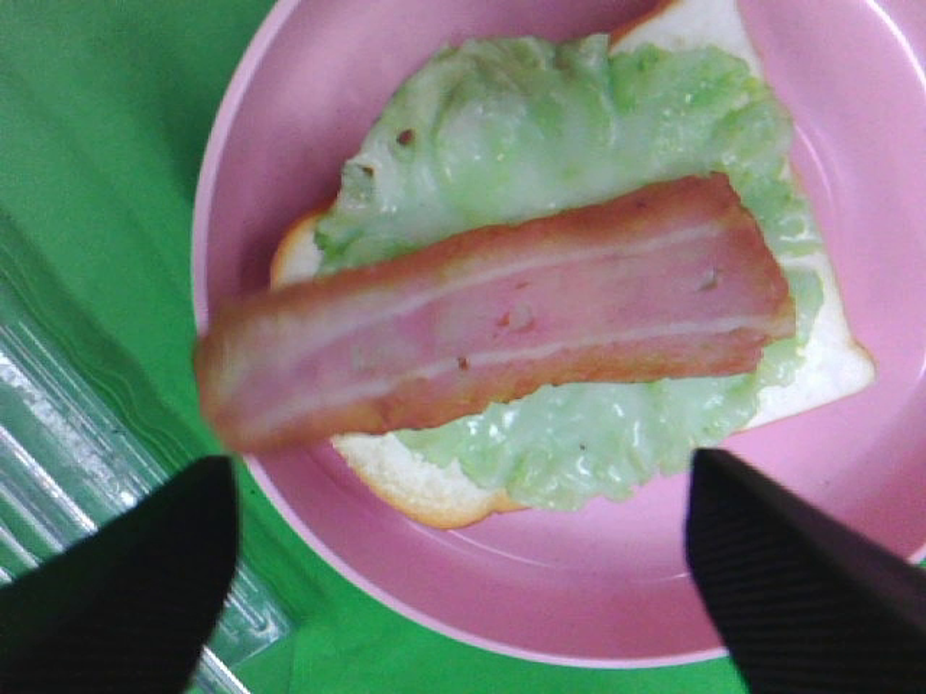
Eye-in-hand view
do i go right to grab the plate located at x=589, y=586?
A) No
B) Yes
B) Yes
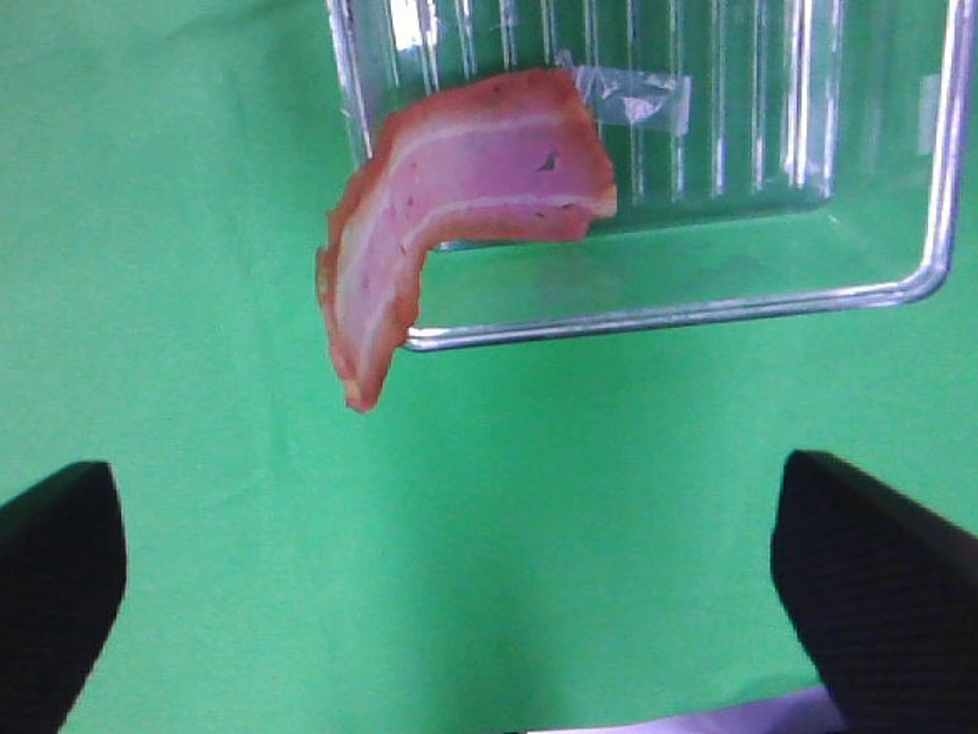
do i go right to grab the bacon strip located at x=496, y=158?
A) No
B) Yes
B) Yes
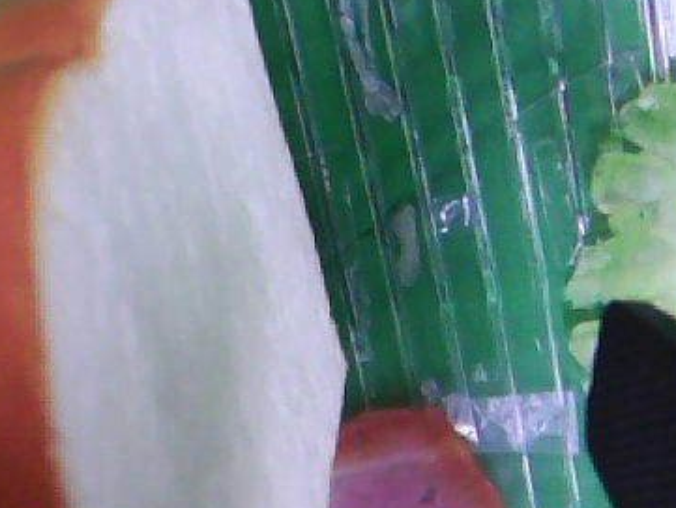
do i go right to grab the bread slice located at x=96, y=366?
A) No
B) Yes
A) No
